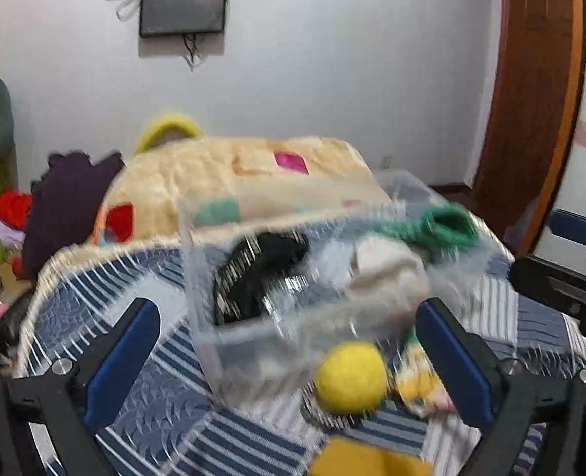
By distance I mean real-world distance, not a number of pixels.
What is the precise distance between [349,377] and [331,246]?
0.604 feet

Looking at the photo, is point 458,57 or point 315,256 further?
point 458,57

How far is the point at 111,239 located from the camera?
1.828 feet

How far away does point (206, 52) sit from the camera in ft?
4.03

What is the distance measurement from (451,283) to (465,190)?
2408 millimetres

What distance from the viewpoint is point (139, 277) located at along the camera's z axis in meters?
0.30

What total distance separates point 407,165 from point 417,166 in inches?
3.75

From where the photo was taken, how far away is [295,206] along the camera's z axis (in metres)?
0.33

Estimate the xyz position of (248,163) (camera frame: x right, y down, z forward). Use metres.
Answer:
(-0.110, -0.180, 0.742)

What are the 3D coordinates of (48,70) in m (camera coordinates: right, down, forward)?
(-1.172, -0.770, 0.977)

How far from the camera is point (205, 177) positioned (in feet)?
2.25

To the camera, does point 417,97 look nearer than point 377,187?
No

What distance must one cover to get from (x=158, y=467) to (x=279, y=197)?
0.26m

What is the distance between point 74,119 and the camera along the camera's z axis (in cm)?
116.8

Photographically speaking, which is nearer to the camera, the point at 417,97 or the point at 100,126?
the point at 100,126

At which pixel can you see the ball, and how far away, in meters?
(351, 376), 0.180 meters

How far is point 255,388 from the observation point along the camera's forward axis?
0.21m

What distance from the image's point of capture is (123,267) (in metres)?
0.30
